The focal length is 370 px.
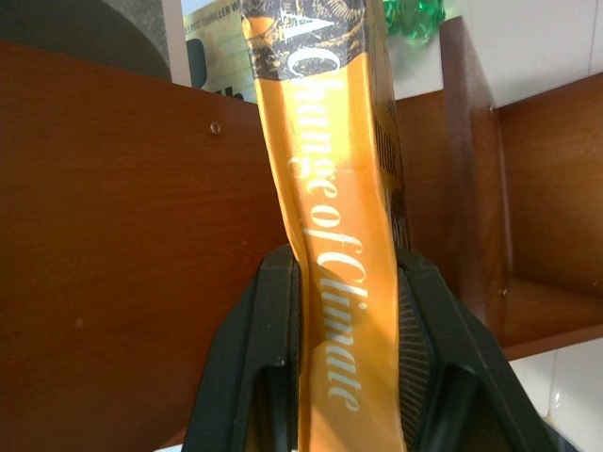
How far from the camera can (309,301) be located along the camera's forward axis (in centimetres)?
8.2

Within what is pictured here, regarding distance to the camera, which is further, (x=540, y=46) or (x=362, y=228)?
(x=540, y=46)

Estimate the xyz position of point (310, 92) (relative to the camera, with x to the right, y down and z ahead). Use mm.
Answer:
(2, -28, 77)

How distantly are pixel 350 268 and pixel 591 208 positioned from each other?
0.29 metres

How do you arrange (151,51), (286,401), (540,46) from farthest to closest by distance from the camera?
(540,46), (151,51), (286,401)

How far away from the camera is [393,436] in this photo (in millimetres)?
78

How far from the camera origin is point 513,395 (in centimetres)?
5.8

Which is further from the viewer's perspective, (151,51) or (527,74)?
(527,74)

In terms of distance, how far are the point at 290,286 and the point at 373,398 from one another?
0.03 meters

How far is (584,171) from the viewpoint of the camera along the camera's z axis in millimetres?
278

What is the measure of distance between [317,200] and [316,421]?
0.05m

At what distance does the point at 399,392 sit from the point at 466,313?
0.02 m

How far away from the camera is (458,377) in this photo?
0.06m

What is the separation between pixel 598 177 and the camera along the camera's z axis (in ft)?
0.88

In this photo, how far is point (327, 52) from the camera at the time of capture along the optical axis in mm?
76

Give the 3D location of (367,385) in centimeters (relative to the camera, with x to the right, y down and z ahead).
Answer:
(1.4, 3.4, 7.9)

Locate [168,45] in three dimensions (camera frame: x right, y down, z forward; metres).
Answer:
(-0.084, -0.116, 0.232)

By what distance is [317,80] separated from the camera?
0.252 feet

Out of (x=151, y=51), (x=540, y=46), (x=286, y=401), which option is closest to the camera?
(x=286, y=401)

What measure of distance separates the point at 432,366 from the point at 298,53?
0.217 feet

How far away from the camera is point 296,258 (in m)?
0.08

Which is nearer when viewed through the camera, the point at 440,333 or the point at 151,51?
the point at 440,333

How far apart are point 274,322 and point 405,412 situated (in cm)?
3.3
